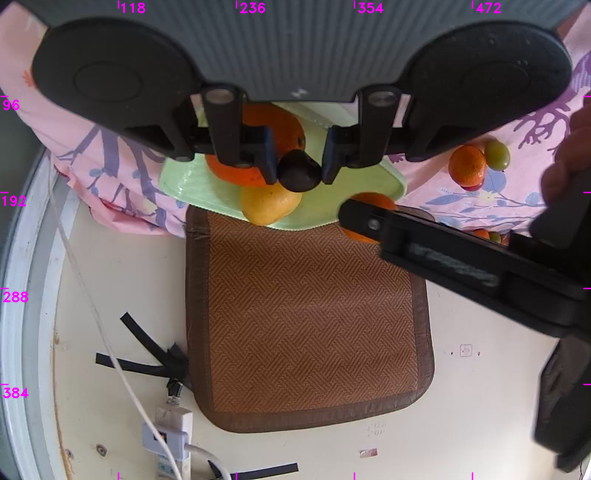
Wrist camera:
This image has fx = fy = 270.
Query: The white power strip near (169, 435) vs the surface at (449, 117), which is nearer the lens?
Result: In the comparison between the white power strip near (169, 435) and the surface at (449, 117), the closer to the camera is the surface at (449, 117).
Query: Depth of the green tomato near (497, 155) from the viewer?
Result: The estimated depth of the green tomato near (497, 155) from the camera is 192 mm.
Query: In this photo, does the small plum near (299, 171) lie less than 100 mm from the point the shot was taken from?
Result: No.
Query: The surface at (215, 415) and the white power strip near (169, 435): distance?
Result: The actual distance between the surface at (215, 415) and the white power strip near (169, 435) is close to 80 mm.
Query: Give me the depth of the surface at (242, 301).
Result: The z-distance from the camera to the surface at (242, 301) is 371 mm.
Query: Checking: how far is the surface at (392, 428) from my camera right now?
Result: From the viewpoint of this photo, the surface at (392, 428) is 369 mm away.
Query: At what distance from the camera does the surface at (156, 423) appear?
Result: The photo places the surface at (156, 423) at a depth of 285 mm.
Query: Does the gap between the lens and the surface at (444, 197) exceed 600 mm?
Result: No.
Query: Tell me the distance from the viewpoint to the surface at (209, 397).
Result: The surface at (209, 397) lies at roughly 327 mm from the camera.
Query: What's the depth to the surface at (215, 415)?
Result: The camera sees the surface at (215, 415) at a depth of 322 mm.
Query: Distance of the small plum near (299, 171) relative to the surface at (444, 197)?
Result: As the crow flies, the surface at (444, 197) to the small plum near (299, 171) is 265 mm.
